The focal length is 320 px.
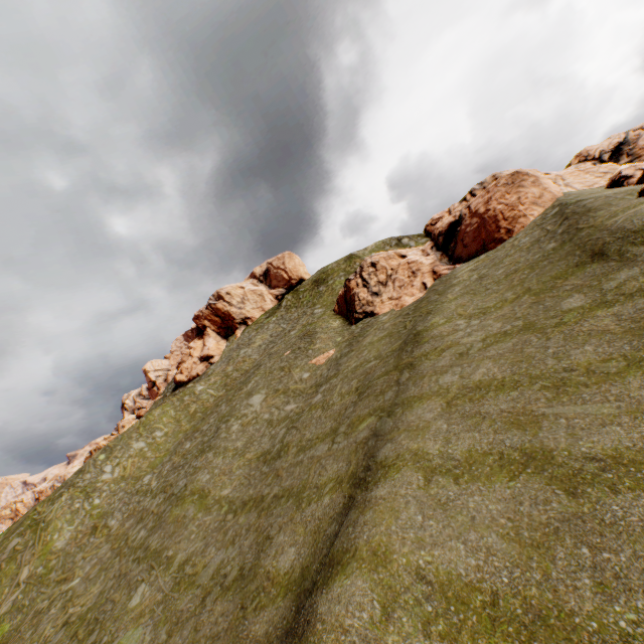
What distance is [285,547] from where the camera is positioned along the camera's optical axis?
35.1ft

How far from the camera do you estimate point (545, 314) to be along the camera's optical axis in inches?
488

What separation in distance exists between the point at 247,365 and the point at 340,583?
37.5 metres

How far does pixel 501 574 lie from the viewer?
5844 millimetres

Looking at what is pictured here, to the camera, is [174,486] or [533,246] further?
[174,486]

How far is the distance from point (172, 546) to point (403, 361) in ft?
49.1

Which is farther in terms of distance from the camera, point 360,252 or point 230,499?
point 360,252

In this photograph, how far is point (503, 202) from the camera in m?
25.3

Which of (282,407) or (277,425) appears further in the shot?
(282,407)

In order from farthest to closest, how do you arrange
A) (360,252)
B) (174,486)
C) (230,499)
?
1. (360,252)
2. (174,486)
3. (230,499)

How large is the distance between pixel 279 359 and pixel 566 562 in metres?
30.7

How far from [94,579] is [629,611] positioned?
2505cm

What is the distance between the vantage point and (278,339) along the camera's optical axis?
1810 inches

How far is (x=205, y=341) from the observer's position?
2534 inches

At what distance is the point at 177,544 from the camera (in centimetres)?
1627

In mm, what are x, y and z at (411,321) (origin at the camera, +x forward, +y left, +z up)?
(22078, -6106, 34)

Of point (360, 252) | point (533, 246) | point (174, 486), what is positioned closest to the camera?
point (533, 246)

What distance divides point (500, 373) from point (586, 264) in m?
6.83

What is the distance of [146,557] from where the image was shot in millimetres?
16828

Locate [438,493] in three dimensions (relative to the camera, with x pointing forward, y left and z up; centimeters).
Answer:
(795, -287, -424)

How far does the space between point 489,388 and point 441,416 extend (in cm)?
181

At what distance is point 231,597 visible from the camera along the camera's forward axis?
34.2 feet

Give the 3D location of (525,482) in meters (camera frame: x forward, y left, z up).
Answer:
(7.12, -4.51, -3.55)
